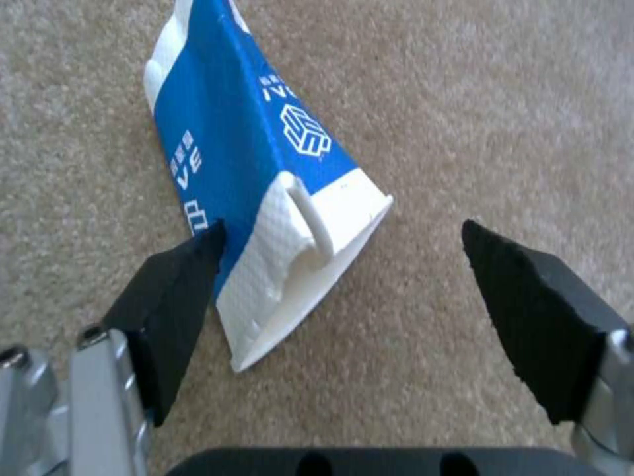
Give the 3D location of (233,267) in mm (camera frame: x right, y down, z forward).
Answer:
(-35, 9, 135)

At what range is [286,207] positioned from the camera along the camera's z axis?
0.116 m

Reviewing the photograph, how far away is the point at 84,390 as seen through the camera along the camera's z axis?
2.41 inches

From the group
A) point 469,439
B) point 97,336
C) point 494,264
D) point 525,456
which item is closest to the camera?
point 525,456

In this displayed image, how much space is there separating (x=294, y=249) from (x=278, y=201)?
1.5 cm

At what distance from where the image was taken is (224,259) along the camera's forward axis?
0.139m

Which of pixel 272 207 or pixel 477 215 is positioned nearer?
pixel 272 207

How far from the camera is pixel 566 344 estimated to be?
80mm

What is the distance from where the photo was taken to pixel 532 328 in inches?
3.61

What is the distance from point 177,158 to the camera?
0.510ft

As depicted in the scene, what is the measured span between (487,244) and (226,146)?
105mm

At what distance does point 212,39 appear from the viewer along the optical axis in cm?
13.7

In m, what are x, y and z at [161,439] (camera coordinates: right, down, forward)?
(-0.064, 0.061, 0.131)

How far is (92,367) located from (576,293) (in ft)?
0.377

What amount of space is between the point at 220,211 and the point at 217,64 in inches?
1.85

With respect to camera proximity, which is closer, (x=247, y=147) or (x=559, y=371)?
(x=559, y=371)

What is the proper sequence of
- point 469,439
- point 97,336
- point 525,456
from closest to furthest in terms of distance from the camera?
point 525,456
point 97,336
point 469,439

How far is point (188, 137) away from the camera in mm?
150

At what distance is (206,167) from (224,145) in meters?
0.014

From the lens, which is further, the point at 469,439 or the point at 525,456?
the point at 469,439

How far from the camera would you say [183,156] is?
0.500 ft

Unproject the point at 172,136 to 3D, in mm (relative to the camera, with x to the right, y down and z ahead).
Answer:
(-71, -37, 156)

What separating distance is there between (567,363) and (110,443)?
101 mm
